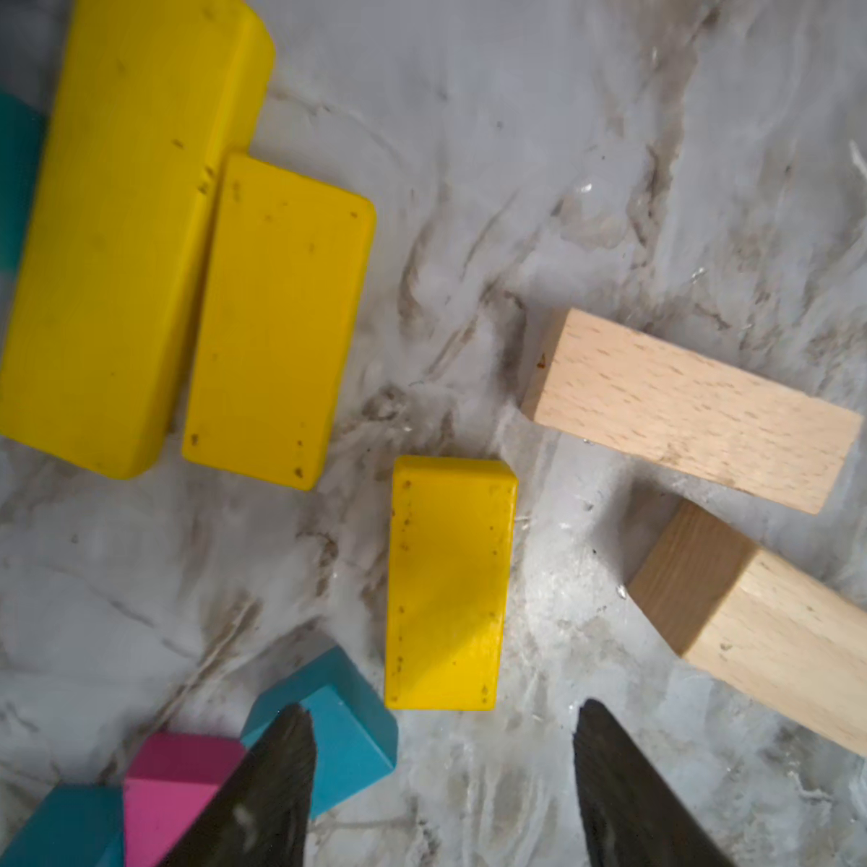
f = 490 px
<question>If you scatter-plot the objects' pixel coordinates on matplotlib's default y-up axes without inverting them, which of the teal cube at 355,724 or the yellow building block at 451,495 is plotted lower?</question>
<answer>the yellow building block</answer>
<question>In top-left-origin pixel coordinates, is the y of the yellow building block at 451,495 minus the y of the teal cube at 355,724 negative or positive?</question>
<answer>negative</answer>
